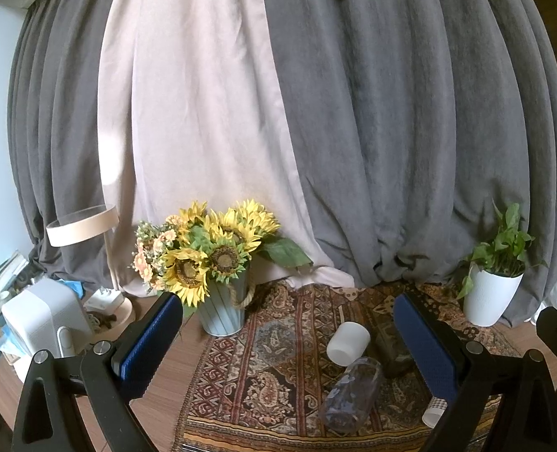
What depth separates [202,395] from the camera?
361 mm

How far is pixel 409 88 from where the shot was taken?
41.4 centimetres

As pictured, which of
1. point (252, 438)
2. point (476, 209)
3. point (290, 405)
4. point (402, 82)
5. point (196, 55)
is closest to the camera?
point (252, 438)

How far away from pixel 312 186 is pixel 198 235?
28.8 cm

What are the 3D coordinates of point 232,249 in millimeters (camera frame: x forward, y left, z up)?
(404, 74, -38)

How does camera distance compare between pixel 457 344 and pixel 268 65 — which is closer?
pixel 457 344

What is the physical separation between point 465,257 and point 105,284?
41.69 inches

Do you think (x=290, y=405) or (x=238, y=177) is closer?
(x=290, y=405)

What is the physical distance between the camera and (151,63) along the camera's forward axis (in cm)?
44.6

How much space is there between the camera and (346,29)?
1.218 ft

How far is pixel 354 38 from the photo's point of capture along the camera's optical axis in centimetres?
37.3

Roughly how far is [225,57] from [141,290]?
0.64 metres

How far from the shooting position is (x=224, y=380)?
0.40 meters

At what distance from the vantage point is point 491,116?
35.4cm

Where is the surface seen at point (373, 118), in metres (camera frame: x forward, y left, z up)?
(0.436, -0.180, 0.206)

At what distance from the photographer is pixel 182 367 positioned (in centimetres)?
42.1

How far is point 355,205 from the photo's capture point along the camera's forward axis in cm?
50.2

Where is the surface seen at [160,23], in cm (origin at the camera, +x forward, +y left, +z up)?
(40.6, 27.9, 46.2)

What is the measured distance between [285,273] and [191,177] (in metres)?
0.32

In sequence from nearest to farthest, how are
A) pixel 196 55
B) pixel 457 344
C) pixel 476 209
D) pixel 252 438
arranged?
pixel 457 344
pixel 252 438
pixel 196 55
pixel 476 209

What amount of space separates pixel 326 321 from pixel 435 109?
503mm

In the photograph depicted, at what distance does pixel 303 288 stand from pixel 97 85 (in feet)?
2.61

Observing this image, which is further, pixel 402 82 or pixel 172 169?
pixel 172 169
